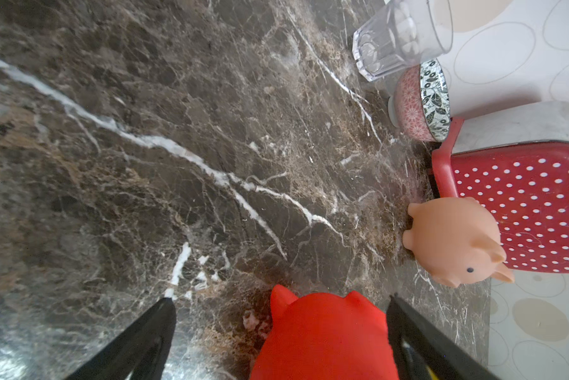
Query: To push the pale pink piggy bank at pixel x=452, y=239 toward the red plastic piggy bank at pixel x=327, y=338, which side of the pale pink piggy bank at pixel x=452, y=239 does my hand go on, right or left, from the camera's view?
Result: Right.
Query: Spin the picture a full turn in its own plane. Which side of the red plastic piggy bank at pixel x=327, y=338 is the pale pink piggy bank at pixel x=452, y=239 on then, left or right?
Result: Right.
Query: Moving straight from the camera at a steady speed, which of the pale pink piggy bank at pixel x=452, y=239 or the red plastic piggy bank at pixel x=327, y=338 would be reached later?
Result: The pale pink piggy bank.
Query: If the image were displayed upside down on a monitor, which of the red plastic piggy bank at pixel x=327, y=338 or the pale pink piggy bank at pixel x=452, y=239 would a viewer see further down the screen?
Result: The pale pink piggy bank.
